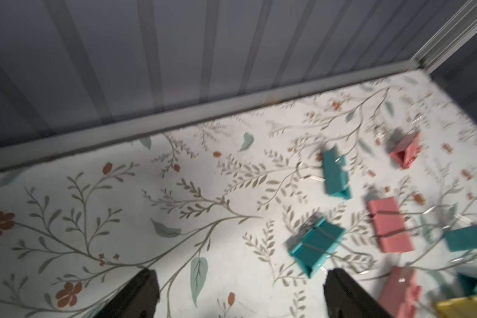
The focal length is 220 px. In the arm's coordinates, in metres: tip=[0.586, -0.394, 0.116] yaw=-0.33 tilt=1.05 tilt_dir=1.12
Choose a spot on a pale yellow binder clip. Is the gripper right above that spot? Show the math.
Pale yellow binder clip: at (469, 316)
Going straight down, the gripper lands at: (214, 290)
Error right in the image ≈ 0.225 m
Error up in the image ≈ -0.017 m
Image right, in the arm's axes = (cos(yaw), sin(yaw)) = (cos(-0.33), sin(-0.33)) = (0.946, -0.324)
Image up, in the arm's axes = (-sin(yaw), cos(yaw)) = (0.324, 0.946)
Move = error right × image right + error up × image up = 0.225 × (0.946, -0.324) + (-0.017) × (0.324, 0.946) = (0.207, -0.089) m
New position = tip + move = (0.586, -0.394) + (0.207, -0.089) = (0.793, -0.483) m
Distance to move = √(0.207² + (-0.089)²) = 0.225 m
Lined up (within 0.02 m)? 0.225 ≥ 0.02, so no
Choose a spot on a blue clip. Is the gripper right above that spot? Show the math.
Blue clip: at (319, 242)
Going straight down, the gripper lands at: (214, 290)
Error right in the image ≈ 0.090 m
Error up in the image ≈ 0.035 m
Image right, in the arm's axes = (cos(yaw), sin(yaw)) = (cos(-0.33), sin(-0.33)) = (0.946, -0.324)
Image up, in the arm's axes = (-sin(yaw), cos(yaw)) = (0.324, 0.946)
Move = error right × image right + error up × image up = 0.090 × (0.946, -0.324) + 0.035 × (0.324, 0.946) = (0.096, 0.004) m
New position = tip + move = (0.586, -0.394) + (0.096, 0.004) = (0.682, -0.390) m
Distance to move = √(0.096² + 0.004²) = 0.096 m
Lined up (within 0.02 m)? 0.096 ≥ 0.02, so no
